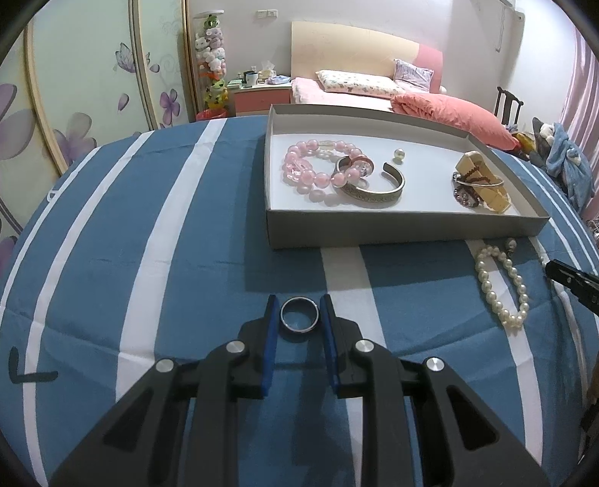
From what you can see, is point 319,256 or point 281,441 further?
point 319,256

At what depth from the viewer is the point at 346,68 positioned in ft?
5.249

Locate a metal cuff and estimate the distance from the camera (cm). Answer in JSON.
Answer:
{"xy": [372, 187], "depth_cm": 20.5}

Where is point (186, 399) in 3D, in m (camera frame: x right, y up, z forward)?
(-0.039, -0.054, 0.061)

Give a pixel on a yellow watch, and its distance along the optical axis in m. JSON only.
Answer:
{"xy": [482, 182], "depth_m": 0.192}

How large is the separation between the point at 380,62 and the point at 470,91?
122.9cm

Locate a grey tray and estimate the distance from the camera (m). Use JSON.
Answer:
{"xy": [407, 228], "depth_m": 0.147}

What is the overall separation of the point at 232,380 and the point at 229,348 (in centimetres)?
1.3

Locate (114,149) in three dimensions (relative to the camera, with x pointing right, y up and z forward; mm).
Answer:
(-311, 158, 277)

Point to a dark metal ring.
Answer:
(299, 314)

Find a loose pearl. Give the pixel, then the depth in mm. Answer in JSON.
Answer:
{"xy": [398, 154], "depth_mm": 238}

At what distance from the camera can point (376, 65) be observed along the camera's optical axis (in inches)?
61.40

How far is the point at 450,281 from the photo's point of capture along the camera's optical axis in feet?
0.469

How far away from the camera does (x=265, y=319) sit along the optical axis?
0.326ft

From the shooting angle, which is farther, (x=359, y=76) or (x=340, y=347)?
(x=359, y=76)

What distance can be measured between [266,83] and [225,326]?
6.335 ft

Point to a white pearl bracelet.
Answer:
(500,286)

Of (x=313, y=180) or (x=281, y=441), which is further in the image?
(x=313, y=180)

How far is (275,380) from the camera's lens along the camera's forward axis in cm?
10.3

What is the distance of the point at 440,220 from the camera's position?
5.60 inches

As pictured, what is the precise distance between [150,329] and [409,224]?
17.8 centimetres

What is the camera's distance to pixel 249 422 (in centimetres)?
8.8

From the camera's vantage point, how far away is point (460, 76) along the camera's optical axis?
157.3 cm
